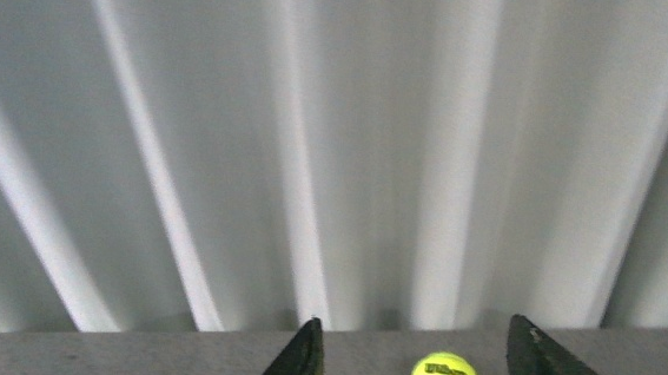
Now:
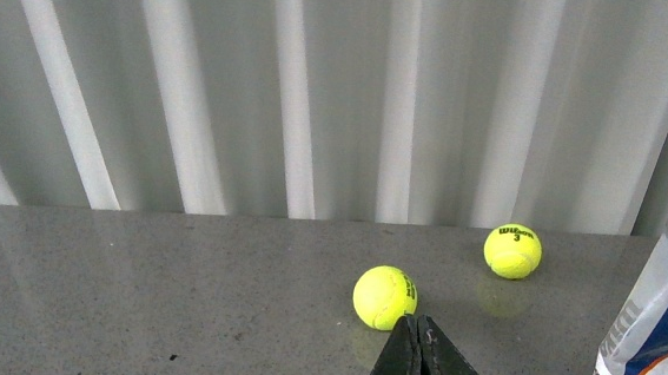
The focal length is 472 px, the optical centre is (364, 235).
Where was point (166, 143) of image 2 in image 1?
[38, 259]
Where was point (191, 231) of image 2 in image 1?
[73, 362]
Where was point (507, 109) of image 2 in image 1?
[435, 209]
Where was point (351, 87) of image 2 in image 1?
[244, 192]
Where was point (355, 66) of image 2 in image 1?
[244, 169]
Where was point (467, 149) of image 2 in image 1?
[394, 249]
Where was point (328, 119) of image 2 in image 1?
[220, 230]
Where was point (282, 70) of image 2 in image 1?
[152, 182]
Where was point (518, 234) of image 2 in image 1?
[447, 374]
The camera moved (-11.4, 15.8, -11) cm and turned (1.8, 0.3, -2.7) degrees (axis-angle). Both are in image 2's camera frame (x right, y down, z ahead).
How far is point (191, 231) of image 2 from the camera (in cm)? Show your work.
Same point in image 1: (73, 362)
Lens distortion: small
Corrected for the turn = (73, 362) rotated by (-1.8, -0.3, 2.7) degrees = (61, 364)
Disparity in y = 364 - 231 = 133 px
Pixels from centre = 364 - 235 = 129 px
Depth = (focal length * move down - pixels from centre * move ahead) / disparity = (472 * 15.8 - 129 * (-11)) / 133 = (7457.6 - (-1419)) / 133 = 8876.6 / 133 = 66.7 cm
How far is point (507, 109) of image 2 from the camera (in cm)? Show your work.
Same point in image 1: (435, 209)
Lens distortion: small
Corrected for the turn = (435, 209) rotated by (-1.8, -0.3, 2.7) degrees = (433, 227)
Disparity in y = 227 - 109 = 118 px
Pixels from centre = 227 - 235 = -8 px
Depth = (focal length * move down - pixels from centre * move ahead) / disparity = (472 * 15.8 - (-8) * (-11)) / 118 = (7457.6 - 88) / 118 = 7369.6 / 118 = 62.5 cm
